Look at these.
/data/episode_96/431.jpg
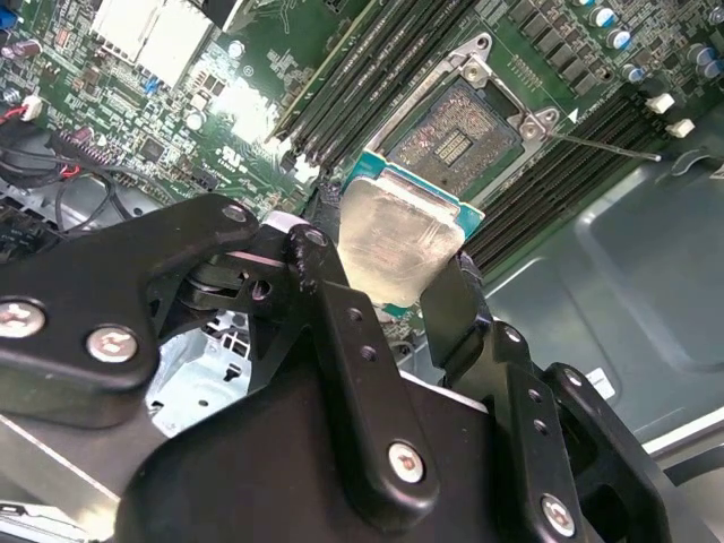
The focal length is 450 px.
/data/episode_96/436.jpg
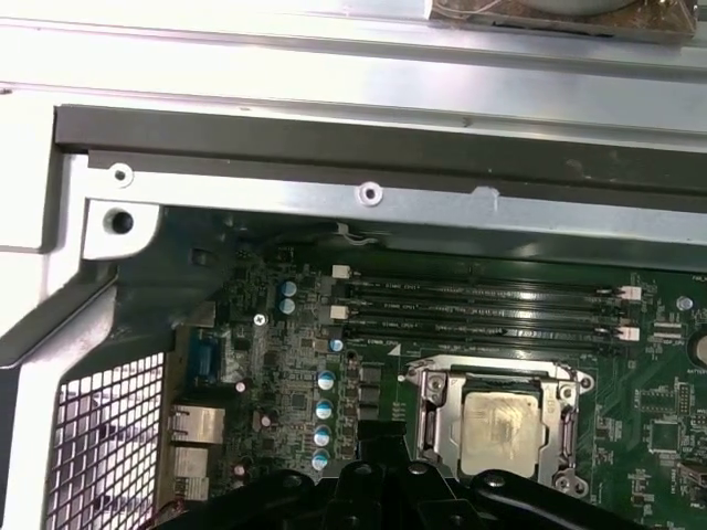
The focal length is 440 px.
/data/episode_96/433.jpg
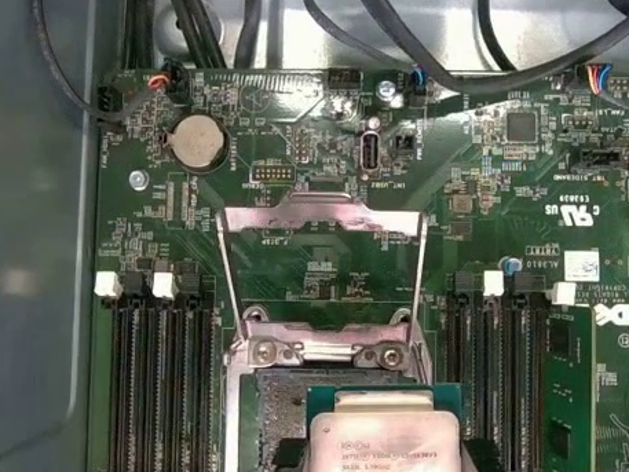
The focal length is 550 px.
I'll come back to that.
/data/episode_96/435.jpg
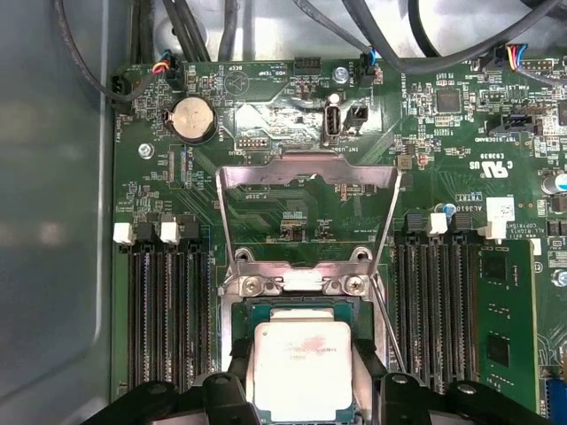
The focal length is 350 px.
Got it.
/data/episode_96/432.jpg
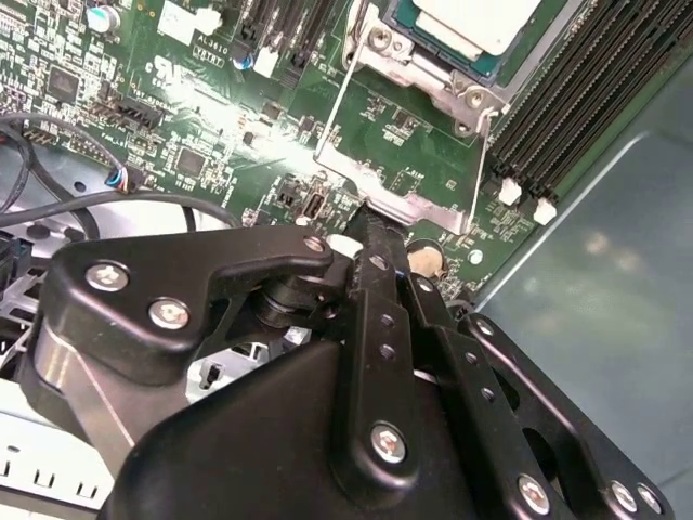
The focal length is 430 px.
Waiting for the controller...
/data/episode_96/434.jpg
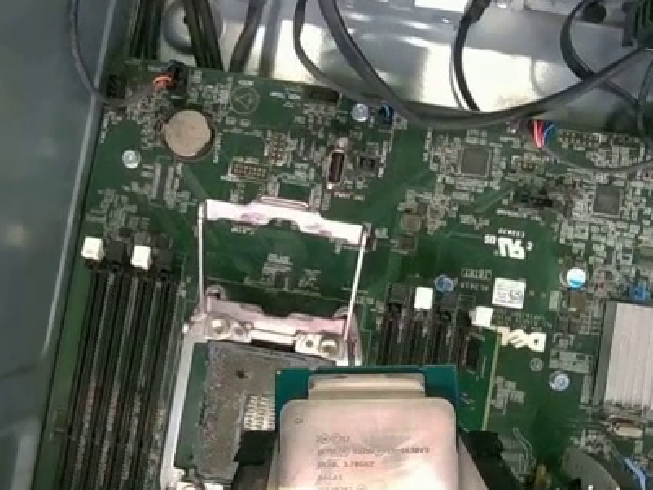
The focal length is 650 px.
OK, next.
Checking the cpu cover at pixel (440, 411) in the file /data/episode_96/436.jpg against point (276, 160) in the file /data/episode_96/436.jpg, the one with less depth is point (276, 160) in the file /data/episode_96/436.jpg.
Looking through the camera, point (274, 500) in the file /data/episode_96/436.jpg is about 10.0 centimeters away.
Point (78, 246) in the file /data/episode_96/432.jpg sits 7.2 centimeters from the camera.
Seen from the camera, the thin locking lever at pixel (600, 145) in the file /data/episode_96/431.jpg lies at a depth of 24.6 centimeters.
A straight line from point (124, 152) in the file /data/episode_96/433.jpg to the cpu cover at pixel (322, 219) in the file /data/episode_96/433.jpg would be 8.1 centimeters long.
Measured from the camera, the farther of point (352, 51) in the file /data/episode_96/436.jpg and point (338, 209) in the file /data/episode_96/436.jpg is point (352, 51) in the file /data/episode_96/436.jpg.
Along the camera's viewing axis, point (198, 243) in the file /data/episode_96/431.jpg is 8.9 centimeters out.
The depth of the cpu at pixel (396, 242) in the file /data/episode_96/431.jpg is 14.7 centimeters.
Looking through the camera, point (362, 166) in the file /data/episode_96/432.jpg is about 19.4 centimeters away.
